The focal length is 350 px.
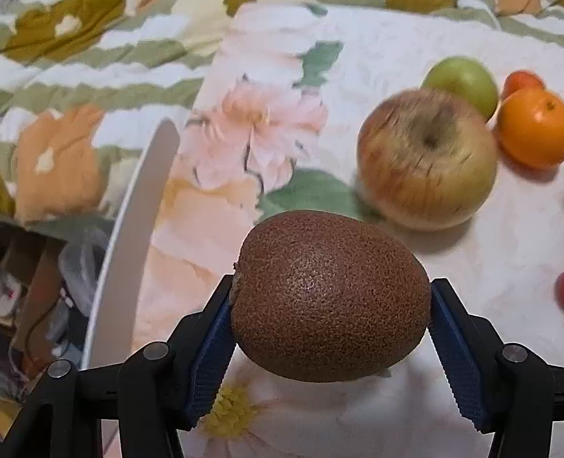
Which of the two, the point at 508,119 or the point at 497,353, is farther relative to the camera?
the point at 508,119

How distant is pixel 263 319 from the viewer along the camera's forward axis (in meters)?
0.089

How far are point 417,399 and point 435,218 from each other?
8.7 cm

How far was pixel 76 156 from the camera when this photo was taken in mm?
486

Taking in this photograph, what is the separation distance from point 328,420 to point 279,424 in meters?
0.022

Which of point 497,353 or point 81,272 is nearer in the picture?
point 497,353

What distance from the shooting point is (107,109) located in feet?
1.701

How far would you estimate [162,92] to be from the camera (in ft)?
1.687

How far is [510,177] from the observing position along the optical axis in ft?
0.646

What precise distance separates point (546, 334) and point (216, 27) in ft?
2.195

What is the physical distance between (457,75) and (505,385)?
0.609ft

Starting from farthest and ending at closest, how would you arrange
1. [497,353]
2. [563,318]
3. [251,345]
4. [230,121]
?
[230,121] → [563,318] → [251,345] → [497,353]

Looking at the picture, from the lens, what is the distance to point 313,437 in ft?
0.464

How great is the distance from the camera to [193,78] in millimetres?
525

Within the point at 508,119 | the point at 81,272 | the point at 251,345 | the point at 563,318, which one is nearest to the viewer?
the point at 251,345

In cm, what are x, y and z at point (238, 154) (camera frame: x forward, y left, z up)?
(21.6, 2.8, 4.6)

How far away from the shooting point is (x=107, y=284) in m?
0.141

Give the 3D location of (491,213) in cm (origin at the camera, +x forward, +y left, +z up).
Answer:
(18.7, -12.6, 0.7)

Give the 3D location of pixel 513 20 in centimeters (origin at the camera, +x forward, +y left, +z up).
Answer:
(62.3, -56.0, 51.4)

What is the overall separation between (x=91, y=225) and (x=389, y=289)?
0.563 m

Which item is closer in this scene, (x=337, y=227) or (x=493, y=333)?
(x=493, y=333)

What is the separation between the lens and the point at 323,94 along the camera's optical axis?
0.237 metres

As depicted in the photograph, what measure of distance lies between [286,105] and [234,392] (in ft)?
0.596
